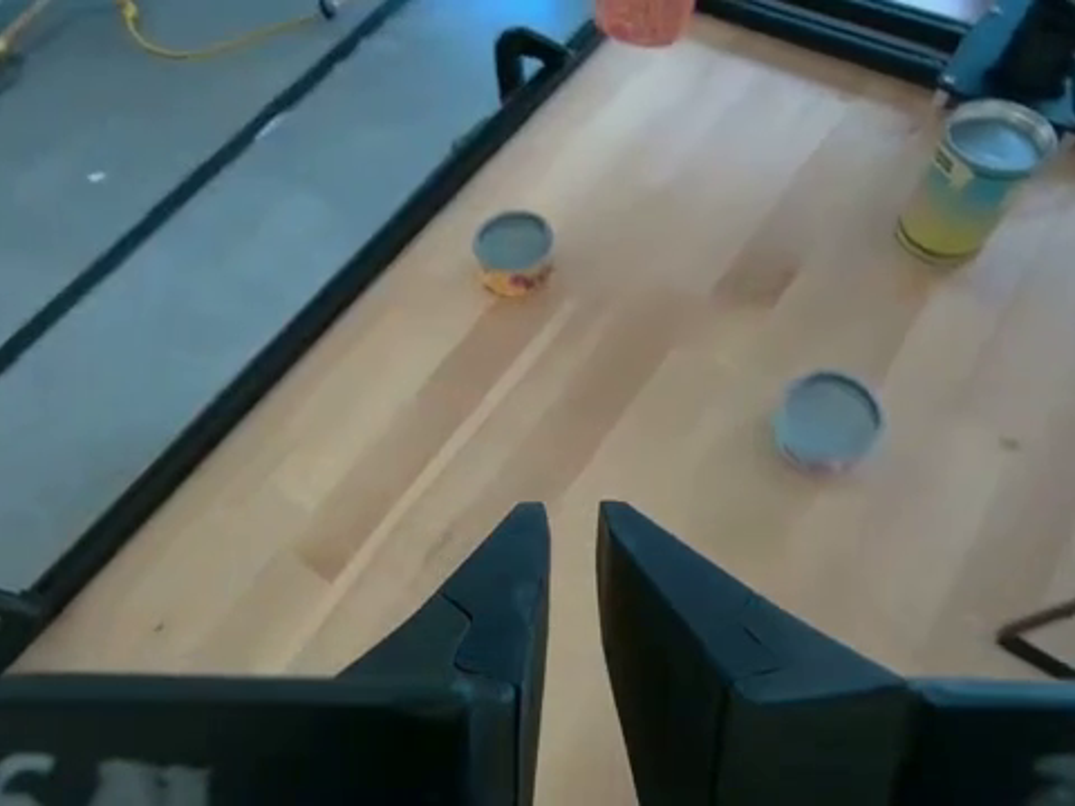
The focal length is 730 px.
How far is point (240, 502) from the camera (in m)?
0.534
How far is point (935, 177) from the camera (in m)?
0.522
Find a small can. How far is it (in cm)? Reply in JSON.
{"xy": [997, 142], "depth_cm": 49.3}
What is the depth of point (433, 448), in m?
0.538
